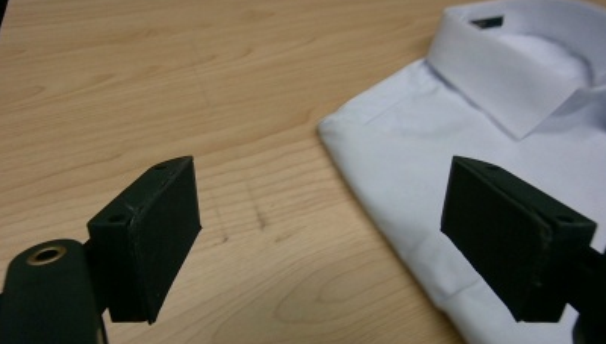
Operator: Work out how far the spot at pixel column 385, row 156 is from the camera's viewpoint. I need it in m. Answer in JSON.
Robot: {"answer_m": 0.201}
Operator: How far is the table located at column 162, row 84 from where the picture was taken, in m? Answer in JSON.
Robot: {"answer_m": 0.252}
Operator: How far from the camera would you say the spot at pixel column 64, row 182 is, in m? Answer in JSON.
Robot: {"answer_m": 0.186}
Operator: How far is the spot at pixel column 391, row 318 from the table located at column 162, row 84, in m? Answer in JSON.
Robot: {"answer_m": 0.226}
Operator: Of the spot at pixel column 543, row 21 and the spot at pixel column 323, row 314, which one is farther from the camera? Answer in JSON.
Robot: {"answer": "spot at pixel column 543, row 21"}
